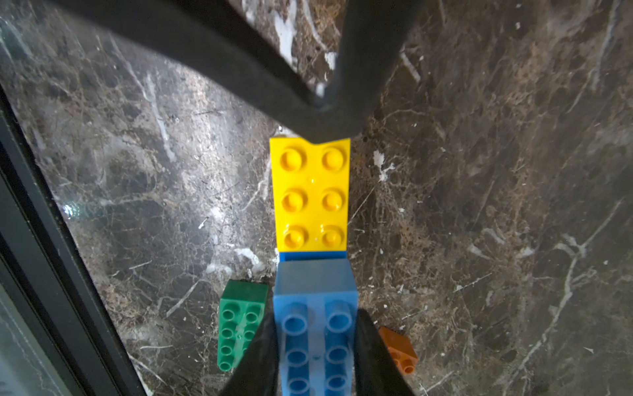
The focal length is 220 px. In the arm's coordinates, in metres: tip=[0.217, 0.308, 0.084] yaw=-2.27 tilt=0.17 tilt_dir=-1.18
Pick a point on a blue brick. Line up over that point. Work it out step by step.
Blue brick: pixel (286, 256)
Going straight down, the gripper lands at: (316, 324)
Offset right in the picture ≈ -0.013 m
Offset up in the picture ≈ 0.022 m
Picture right, in the arm's axes = (cos(yaw), sin(yaw)) = (cos(-2.27), sin(-2.27)) = (-0.644, -0.765)
Picture up, in the arm's axes = (-sin(yaw), cos(yaw)) = (0.765, -0.644)
Move = offset right × picture right + offset up × picture up = -0.013 × (-0.644, -0.765) + 0.022 × (0.765, -0.644) = (0.025, -0.004) m
Target = tip + move = (0.217, 0.308) + (0.025, -0.004) = (0.242, 0.304) m
Length of the move = √(0.025² + (-0.004)²) = 0.025 m
Lined up before moving (within 0.02 m)? 0.025 ≥ 0.02, so no
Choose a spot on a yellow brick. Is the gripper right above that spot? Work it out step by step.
Yellow brick: pixel (311, 168)
Going straight down, the gripper lands at: (316, 324)
Offset right in the picture ≈ -0.001 m
Offset up in the picture ≈ 0.060 m
Picture right, in the arm's axes = (cos(yaw), sin(yaw)) = (cos(-2.27), sin(-2.27)) = (-0.644, -0.765)
Picture up, in the arm's axes = (-sin(yaw), cos(yaw)) = (0.765, -0.644)
Move = offset right × picture right + offset up × picture up = -0.001 × (-0.644, -0.765) + 0.060 × (0.765, -0.644) = (0.047, -0.038) m
Target = tip + move = (0.217, 0.308) + (0.047, -0.038) = (0.264, 0.270) m
Length of the move = √(0.047² + (-0.038)²) = 0.060 m
Lined up (within 0.02 m)? 0.060 ≥ 0.02, so no
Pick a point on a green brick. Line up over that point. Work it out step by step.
Green brick: pixel (242, 301)
Going straight down, the gripper lands at: (316, 324)
Offset right in the picture ≈ -0.048 m
Offset up in the picture ≈ -0.038 m, after correcting for the viewing angle (in raw pixels, the point is above the landing spot)
Picture right, in the arm's axes = (cos(yaw), sin(yaw)) = (cos(-2.27), sin(-2.27)) = (-0.644, -0.765)
Picture up, in the arm's axes = (-sin(yaw), cos(yaw)) = (0.765, -0.644)
Move = offset right × picture right + offset up × picture up = -0.048 × (-0.644, -0.765) + (-0.038) × (0.765, -0.644) = (0.002, 0.061) m
Target = tip + move = (0.217, 0.308) + (0.002, 0.061) = (0.219, 0.369) m
Length of the move = √(0.002² + 0.061²) = 0.061 m
Lined up before moving (within 0.02 m)? 0.061 ≥ 0.02, so no
